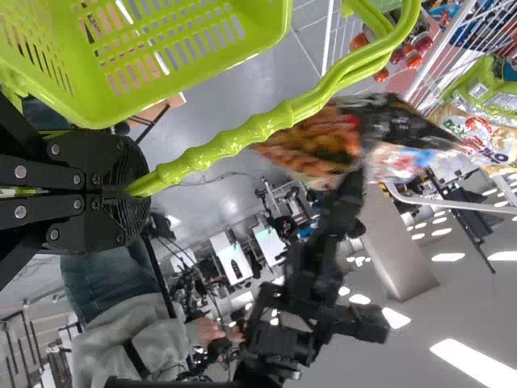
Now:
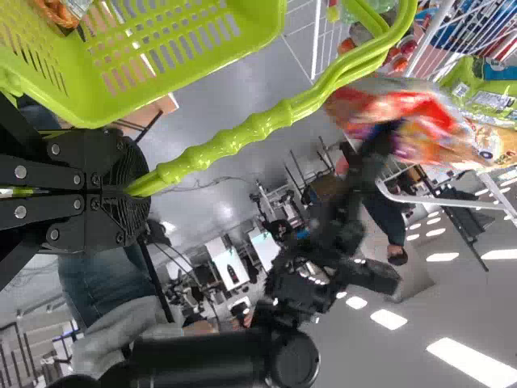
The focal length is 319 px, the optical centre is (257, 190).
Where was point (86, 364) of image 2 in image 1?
[86, 358]
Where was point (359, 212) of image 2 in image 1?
moved
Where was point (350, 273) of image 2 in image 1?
moved
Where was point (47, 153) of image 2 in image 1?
on the gripper
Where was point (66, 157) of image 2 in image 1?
on the gripper
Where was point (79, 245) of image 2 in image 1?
on the gripper
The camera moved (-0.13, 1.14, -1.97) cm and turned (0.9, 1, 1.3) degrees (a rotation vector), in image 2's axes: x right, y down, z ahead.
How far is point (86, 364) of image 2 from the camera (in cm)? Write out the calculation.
Same point in image 1: (86, 358)
Lens distortion: small
Corrected for the turn = (86, 358) rotated by (-0.9, -1, -1.3) degrees = (81, 370)
Parallax in y = 370 - 364 = 6 px, too small to triangulate
Estimated depth ≈ 89.6 cm
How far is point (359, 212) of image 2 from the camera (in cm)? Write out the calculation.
Same point in image 1: it moved, so can't triangulate
Estimated depth ≈ 38.2 cm
